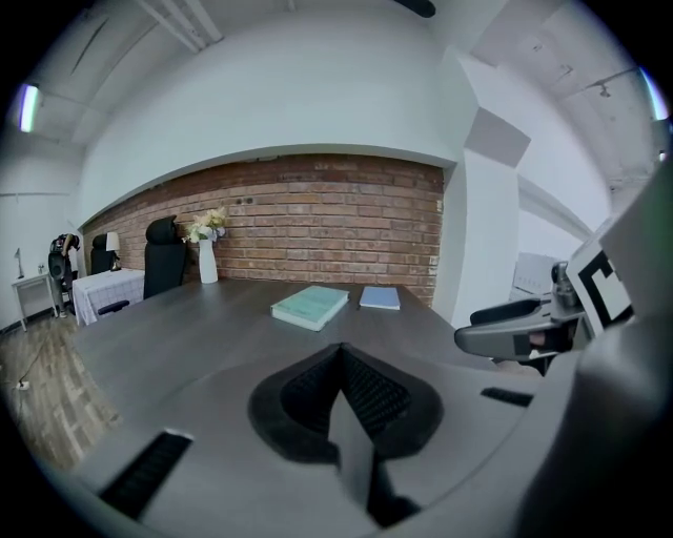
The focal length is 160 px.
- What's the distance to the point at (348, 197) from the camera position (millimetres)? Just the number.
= 754
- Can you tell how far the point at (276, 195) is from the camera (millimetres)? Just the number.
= 755
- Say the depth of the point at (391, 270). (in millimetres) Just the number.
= 821
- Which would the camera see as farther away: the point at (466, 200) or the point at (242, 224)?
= point at (242, 224)
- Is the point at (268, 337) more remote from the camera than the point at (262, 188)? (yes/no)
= no
